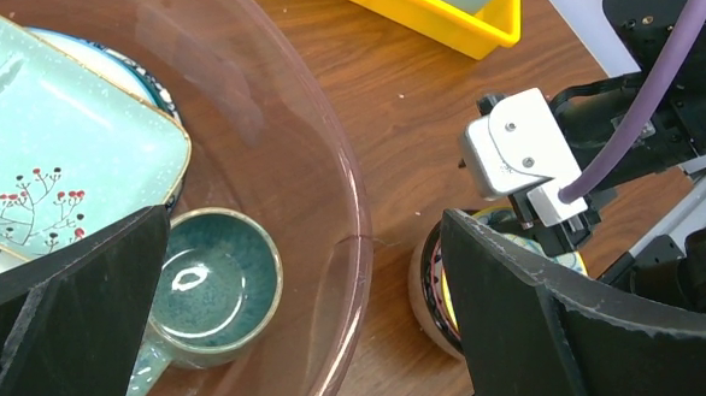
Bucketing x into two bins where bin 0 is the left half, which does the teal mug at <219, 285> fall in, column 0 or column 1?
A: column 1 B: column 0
B

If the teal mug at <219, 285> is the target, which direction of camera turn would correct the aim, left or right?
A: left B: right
A

